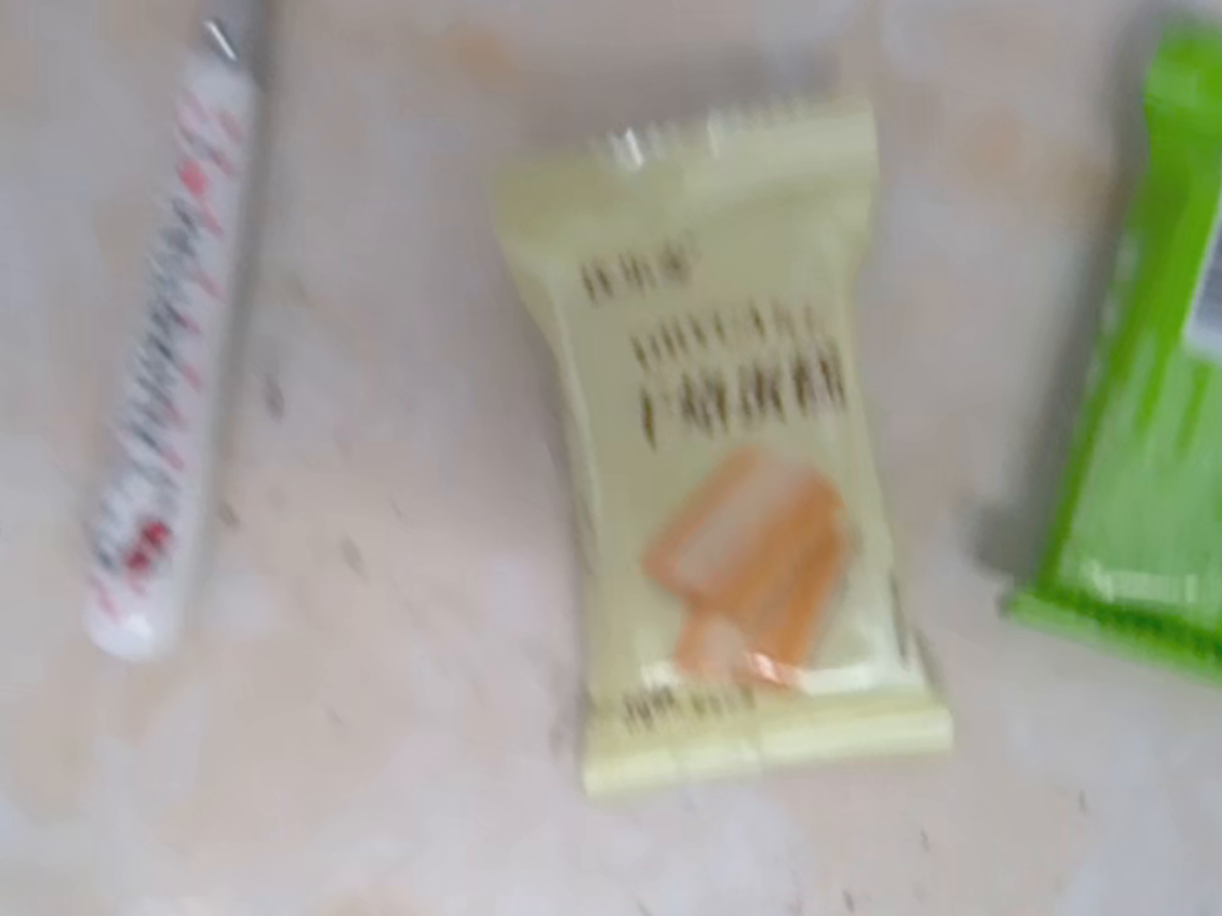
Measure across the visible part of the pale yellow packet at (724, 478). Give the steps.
True span ≈ 8.9 cm
Edge pixels: (679, 120), (762, 770)
Apparent span = √((762 - 679)² + (770 - 120)²) = 655 px
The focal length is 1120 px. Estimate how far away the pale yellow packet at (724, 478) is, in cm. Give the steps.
Depth = focal length × true span / apparent span = 1120 × 8.9 / 655 = 15.2 cm
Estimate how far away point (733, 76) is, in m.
0.165
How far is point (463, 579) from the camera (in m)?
0.170
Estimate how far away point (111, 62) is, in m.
0.166
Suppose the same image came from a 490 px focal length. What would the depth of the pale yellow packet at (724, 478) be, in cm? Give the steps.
Depth = focal length × true span / apparent span = 490 × 8.9 / 655 = 6.7 cm
